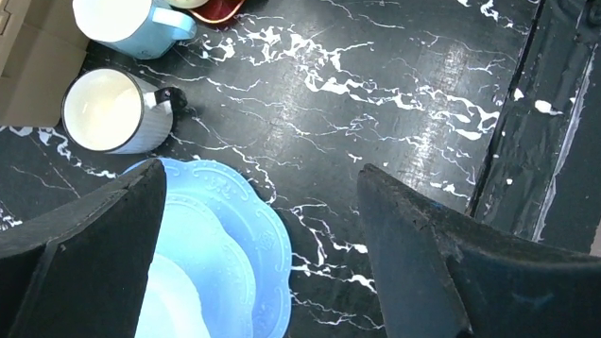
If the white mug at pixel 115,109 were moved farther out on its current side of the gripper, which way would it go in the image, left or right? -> left
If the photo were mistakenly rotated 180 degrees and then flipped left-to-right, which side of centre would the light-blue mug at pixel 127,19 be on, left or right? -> left
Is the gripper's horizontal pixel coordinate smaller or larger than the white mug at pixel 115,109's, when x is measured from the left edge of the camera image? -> larger
